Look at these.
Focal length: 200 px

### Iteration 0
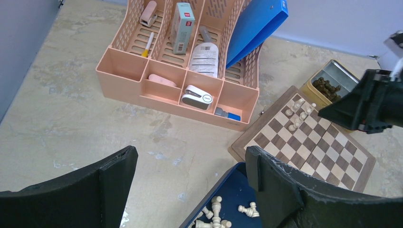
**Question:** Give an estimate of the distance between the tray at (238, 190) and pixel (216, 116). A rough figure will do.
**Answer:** 6 inches

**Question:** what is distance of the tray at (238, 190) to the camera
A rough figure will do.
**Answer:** 16 inches


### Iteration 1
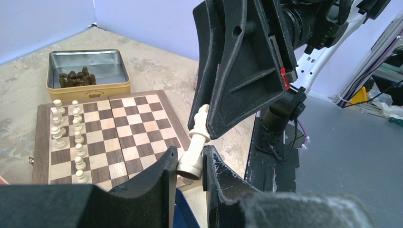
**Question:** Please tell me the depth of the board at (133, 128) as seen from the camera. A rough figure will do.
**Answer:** 18 inches

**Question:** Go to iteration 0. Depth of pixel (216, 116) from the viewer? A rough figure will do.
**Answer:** 18 inches

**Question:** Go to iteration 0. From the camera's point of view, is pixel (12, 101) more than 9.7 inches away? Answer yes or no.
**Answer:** yes

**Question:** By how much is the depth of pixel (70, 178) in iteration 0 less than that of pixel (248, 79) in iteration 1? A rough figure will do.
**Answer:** 3 inches

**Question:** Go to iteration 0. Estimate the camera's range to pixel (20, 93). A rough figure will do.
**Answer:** 16 inches

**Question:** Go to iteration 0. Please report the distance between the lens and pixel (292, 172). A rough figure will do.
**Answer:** 4 inches

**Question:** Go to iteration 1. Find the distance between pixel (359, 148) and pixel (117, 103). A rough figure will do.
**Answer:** 27 inches

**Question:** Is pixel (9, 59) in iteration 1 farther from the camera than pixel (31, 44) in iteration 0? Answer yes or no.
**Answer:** yes

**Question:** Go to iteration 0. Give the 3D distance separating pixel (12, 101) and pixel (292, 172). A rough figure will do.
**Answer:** 20 inches

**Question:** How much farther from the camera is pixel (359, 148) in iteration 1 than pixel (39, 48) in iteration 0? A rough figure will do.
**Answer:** 4 inches

